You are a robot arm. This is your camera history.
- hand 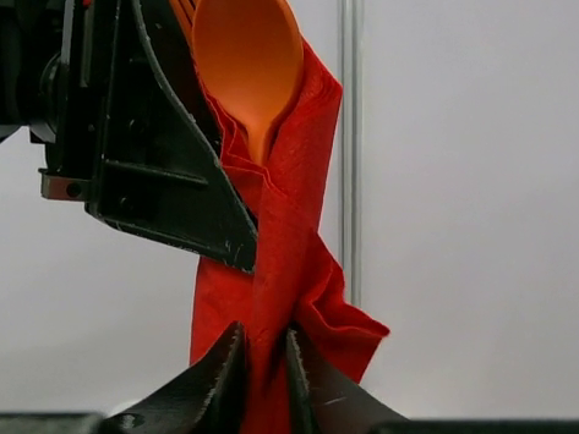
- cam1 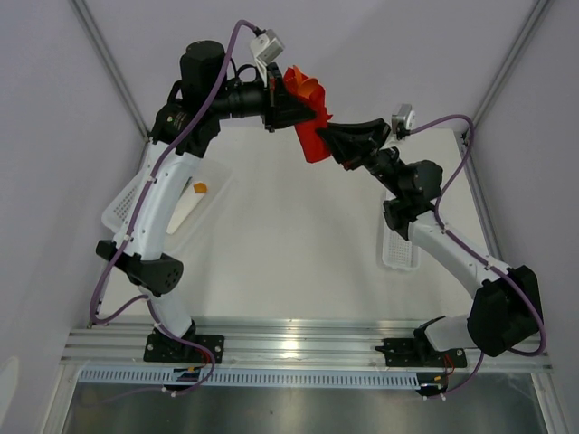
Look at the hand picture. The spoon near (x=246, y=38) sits 8.8 cm from the gripper's fingertips.
